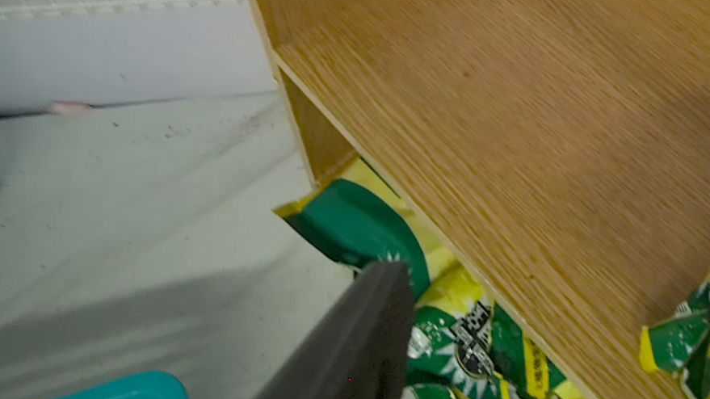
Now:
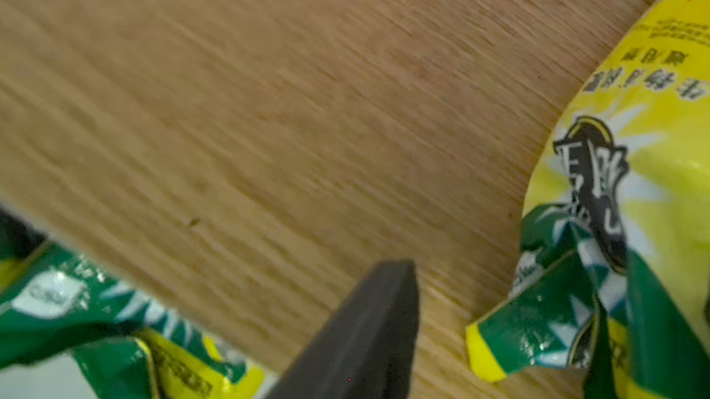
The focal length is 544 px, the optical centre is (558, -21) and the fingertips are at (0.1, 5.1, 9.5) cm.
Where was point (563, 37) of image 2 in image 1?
out of view
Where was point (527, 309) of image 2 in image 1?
[678, 330]
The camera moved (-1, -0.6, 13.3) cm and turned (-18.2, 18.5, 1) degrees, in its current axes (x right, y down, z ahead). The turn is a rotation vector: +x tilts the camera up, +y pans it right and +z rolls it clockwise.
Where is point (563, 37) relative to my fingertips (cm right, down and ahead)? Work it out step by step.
Match in image 1: out of view, so can't triangulate
Estimated depth ≈ 18.6 cm
Right of the camera ≈ 0.2 cm
Down from the camera ≈ 1.8 cm
From the fingertips = (right, down, depth) - fingertips = (0.2, 1.8, 18.6) - (0.1, 5.1, 9.5) = (0.1, -3.3, 9.1) cm
Is that point where the fingertips would close? no
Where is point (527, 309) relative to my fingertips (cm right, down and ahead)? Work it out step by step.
Match in image 1: (678, 330)
Lens distortion: small, but non-square pixels can throw off triangulation
Estimated depth ≈ 11.8 cm
Right of the camera ≈ -0.7 cm
Down from the camera ≈ 6.7 cm
From the fingertips = (right, down, depth) - fingertips = (-0.7, 6.7, 11.8) - (0.1, 5.1, 9.5) = (-0.8, 1.6, 2.3) cm
Is that point where the fingertips would close? no
